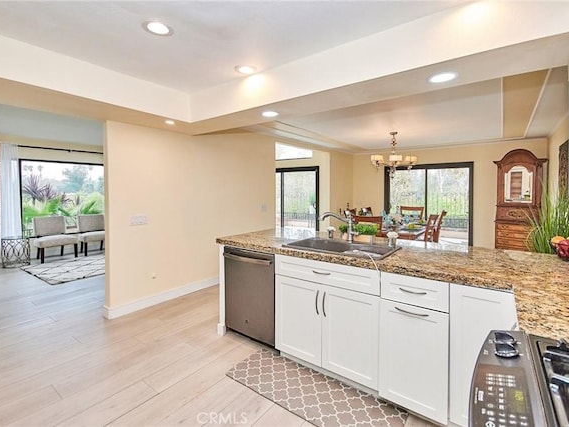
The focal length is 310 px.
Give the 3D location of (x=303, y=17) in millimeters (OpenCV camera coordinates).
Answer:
(115, -1198, 1867)

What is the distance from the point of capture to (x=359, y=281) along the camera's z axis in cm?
207

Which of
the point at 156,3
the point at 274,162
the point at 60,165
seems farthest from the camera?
the point at 60,165

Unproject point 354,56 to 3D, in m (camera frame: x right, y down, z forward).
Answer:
(0.50, -1.11, 2.17)

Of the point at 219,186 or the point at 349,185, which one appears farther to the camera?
the point at 349,185

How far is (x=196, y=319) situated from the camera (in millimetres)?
3376

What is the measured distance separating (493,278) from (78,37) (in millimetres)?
3017

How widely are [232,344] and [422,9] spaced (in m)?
2.92

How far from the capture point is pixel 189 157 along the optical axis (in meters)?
4.20

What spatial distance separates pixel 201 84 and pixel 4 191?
18.0 feet

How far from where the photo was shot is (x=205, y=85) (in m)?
3.05

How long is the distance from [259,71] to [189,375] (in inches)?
102

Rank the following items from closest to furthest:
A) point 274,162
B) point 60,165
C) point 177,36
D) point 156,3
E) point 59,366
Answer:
point 156,3, point 177,36, point 59,366, point 274,162, point 60,165

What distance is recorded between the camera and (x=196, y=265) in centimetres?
438

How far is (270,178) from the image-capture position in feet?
17.9

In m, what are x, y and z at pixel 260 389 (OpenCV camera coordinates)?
(-0.17, 1.26, 2.19)

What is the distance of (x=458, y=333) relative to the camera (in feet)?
5.64

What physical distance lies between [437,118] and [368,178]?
11.4 feet

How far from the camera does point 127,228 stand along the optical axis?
3.56m

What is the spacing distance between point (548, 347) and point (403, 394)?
118 centimetres

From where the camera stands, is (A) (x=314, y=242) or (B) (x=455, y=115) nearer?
(A) (x=314, y=242)

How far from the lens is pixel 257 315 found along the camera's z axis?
8.85 feet

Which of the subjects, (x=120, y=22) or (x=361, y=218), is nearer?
(x=120, y=22)
